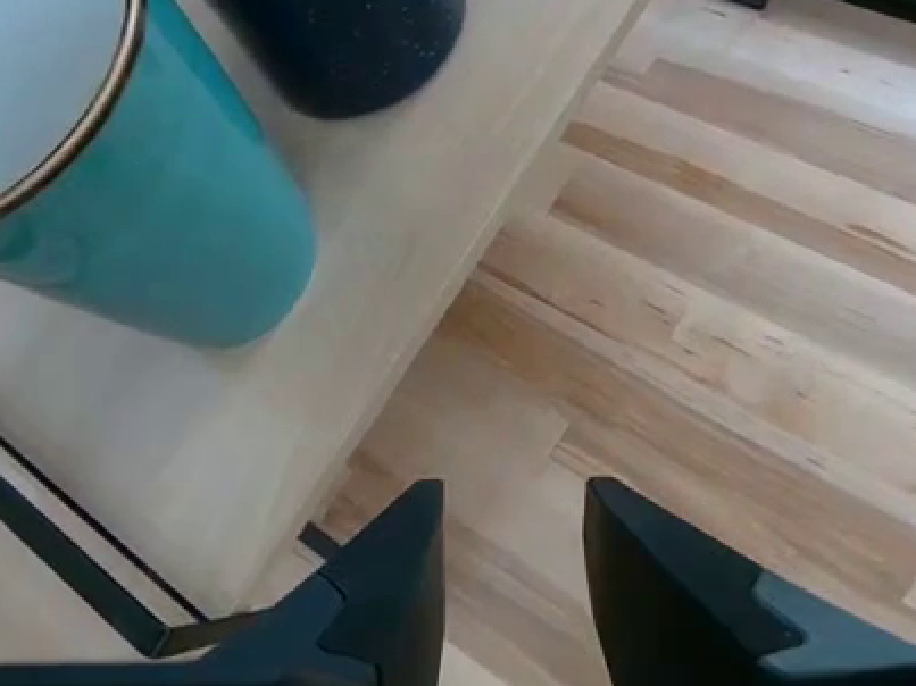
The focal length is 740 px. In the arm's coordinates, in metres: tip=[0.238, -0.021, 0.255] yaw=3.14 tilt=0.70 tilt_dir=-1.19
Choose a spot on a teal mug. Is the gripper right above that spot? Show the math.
Teal mug: pixel (37, 132)
Spot straight below the gripper: (640, 570)
Error right in the picture ≈ -0.114 m
Error up in the picture ≈ 0.091 m
Picture right, in the arm's axes = (cos(yaw), sin(yaw)) = (cos(3.14), sin(3.14)) = (-1.000, 0.002)
Picture up, in the arm's axes = (-sin(yaw), cos(yaw)) = (-0.002, -1.000)
Move = error right × picture right + error up × picture up = -0.114 × (-1.000, 0.002) + 0.091 × (-0.002, -1.000) = (0.114, -0.091) m
Goal = tip + move = (0.238, -0.021) + (0.114, -0.091) = (0.352, -0.112) m
Distance to move = √(0.114² + (-0.091)²) = 0.146 m
Lined up (within 0.02 m)? 0.146 ≥ 0.02, so no
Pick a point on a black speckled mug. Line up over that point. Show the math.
Black speckled mug: pixel (351, 32)
Spot straight below the gripper: (640, 570)
Error right in the picture ≈ -0.069 m
Error up in the picture ≈ 0.166 m
Picture right, in the arm's axes = (cos(yaw), sin(yaw)) = (cos(3.14), sin(3.14)) = (-1.000, 0.002)
Picture up, in the arm's axes = (-sin(yaw), cos(yaw)) = (-0.002, -1.000)
Move = error right × picture right + error up × picture up = -0.069 × (-1.000, 0.002) + 0.166 × (-0.002, -1.000) = (0.069, -0.166) m
Goal = tip + move = (0.238, -0.021) + (0.069, -0.166) = (0.307, -0.187) m
Distance to move = √(0.069² + (-0.166)²) = 0.180 m
Lined up to begin with (within 0.02 m)? 0.180 ≥ 0.02, so no
